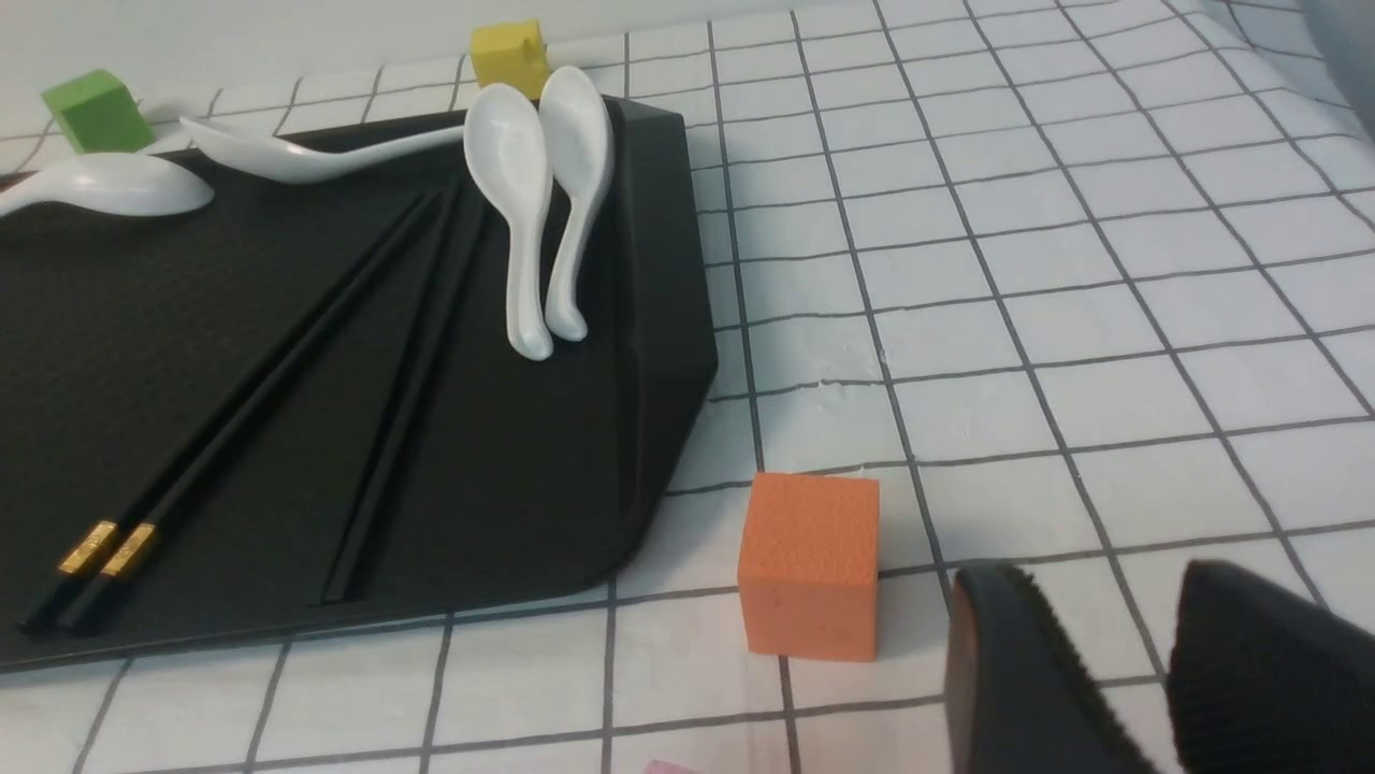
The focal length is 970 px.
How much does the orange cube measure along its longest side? About 0.046 meters, I think.
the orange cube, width I'd put it at 0.032 meters.
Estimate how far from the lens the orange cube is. I'd estimate 0.224 meters.
